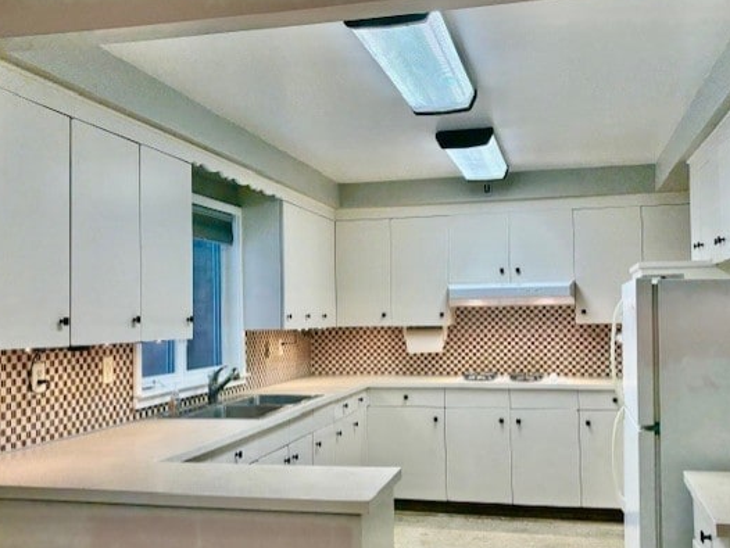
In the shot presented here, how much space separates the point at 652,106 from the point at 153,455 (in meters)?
2.84

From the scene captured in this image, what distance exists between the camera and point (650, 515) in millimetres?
2729

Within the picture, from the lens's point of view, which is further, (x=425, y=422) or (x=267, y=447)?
(x=425, y=422)

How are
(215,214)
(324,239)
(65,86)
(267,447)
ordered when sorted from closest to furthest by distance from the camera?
(65,86) < (267,447) < (215,214) < (324,239)

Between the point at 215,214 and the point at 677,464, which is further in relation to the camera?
the point at 215,214

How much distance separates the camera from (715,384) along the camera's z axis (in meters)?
2.65

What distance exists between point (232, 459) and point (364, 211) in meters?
2.97

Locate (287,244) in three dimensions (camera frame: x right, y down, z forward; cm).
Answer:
(-50, -19, 483)

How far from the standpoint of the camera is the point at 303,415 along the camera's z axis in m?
4.07

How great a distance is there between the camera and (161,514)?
2.15m

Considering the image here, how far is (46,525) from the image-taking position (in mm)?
2220

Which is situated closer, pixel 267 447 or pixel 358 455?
pixel 267 447

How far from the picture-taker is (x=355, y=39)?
8.97 feet

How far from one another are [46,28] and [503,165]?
333cm

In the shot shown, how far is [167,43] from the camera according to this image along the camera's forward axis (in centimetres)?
273

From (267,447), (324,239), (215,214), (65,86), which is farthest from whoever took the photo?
(324,239)

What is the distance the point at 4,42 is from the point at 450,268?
3882 mm

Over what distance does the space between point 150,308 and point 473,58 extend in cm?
169

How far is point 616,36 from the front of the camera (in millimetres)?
2737

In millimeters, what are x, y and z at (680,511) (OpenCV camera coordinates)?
(1142, 858, 2689)

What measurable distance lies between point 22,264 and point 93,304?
41 cm

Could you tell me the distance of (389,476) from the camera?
7.46 ft

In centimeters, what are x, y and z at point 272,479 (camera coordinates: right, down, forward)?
(-28, 62, 225)
